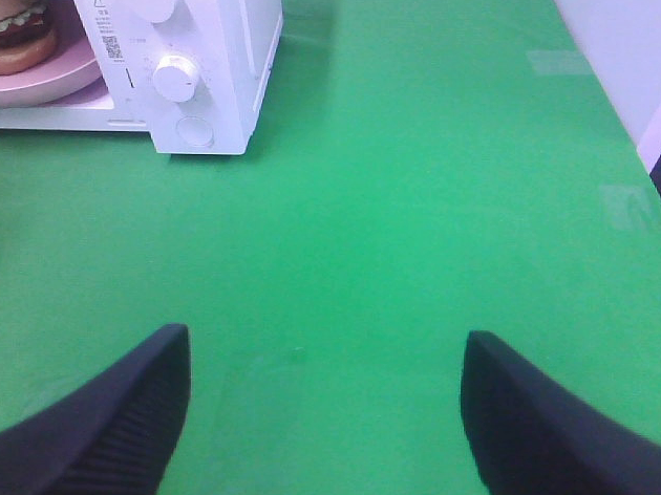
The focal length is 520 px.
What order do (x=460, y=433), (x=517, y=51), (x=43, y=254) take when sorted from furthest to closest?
(x=517, y=51), (x=43, y=254), (x=460, y=433)

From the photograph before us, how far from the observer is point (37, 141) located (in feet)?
1.861

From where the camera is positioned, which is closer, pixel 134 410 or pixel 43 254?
pixel 134 410

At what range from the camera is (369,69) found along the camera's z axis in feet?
2.080

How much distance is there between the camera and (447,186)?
1.644 feet

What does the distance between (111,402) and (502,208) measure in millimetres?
449

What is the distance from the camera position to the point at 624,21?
1.824 feet

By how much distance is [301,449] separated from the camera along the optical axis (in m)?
0.348

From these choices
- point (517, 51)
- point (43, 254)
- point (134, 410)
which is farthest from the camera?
point (517, 51)

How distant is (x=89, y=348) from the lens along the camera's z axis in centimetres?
40.1

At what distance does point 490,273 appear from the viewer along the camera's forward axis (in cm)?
43.4

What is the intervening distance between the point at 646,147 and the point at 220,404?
0.470m

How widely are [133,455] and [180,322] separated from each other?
13.57 inches

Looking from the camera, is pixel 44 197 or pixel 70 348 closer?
pixel 70 348

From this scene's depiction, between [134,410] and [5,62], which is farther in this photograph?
[5,62]

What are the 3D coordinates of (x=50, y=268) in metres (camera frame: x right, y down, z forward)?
(-0.238, 0.018, 0.452)

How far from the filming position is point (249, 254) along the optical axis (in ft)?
1.492

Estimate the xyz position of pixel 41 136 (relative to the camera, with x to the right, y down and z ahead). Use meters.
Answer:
(-0.313, -0.120, 0.571)

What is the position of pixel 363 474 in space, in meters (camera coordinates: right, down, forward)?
(0.021, 0.142, 0.337)

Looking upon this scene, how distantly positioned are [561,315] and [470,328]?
0.072 m

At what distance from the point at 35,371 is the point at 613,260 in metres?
0.459

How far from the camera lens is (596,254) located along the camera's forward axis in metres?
0.444

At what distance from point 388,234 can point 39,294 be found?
0.295m
